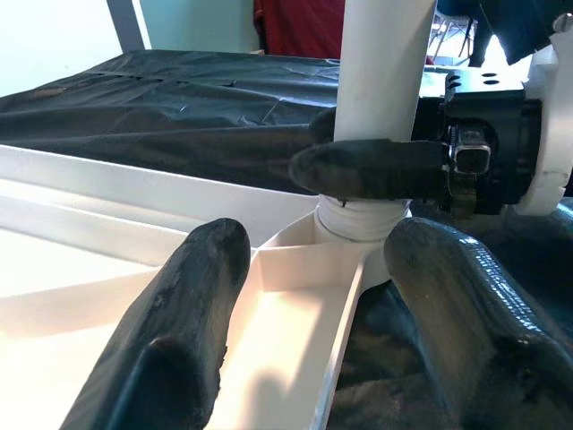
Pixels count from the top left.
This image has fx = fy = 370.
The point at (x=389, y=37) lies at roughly 131 millimeters from the camera.
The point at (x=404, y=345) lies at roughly 161 millimeters from the camera.
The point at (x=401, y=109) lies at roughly 146 millimeters from the camera.
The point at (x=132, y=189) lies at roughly 247 millimeters from the camera.
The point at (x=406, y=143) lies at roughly 143 millimeters from the camera.
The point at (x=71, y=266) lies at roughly 211 millimeters from the camera.
